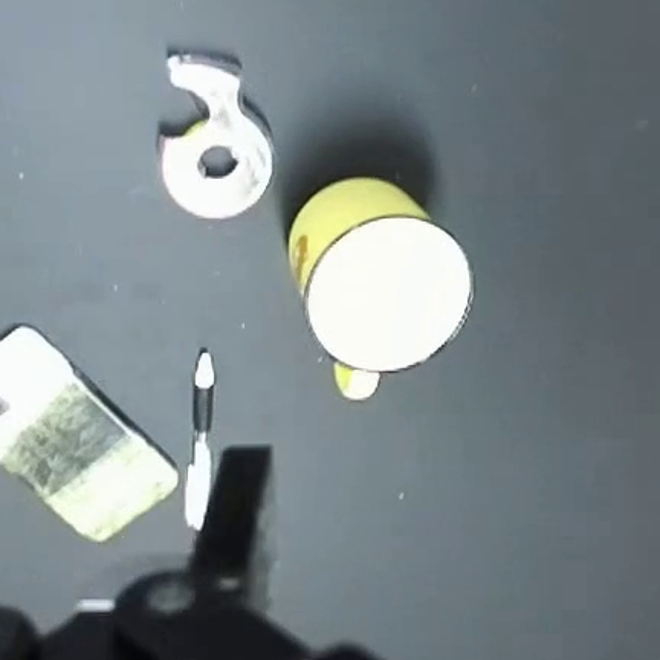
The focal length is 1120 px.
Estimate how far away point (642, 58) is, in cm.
68.1
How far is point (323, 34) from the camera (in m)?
0.627
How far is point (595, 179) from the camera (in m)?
0.711
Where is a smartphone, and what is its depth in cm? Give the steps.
Location: (60, 433)
Edge pixels: (18, 477), (100, 393)
Size in the image = √((100 − 18)² + (477 − 393)²) = 117 px
True size ≈ 7.6 cm
Depth = focal length × true size / size in the image = 1120 × 7.6 / 117 = 72.8 cm
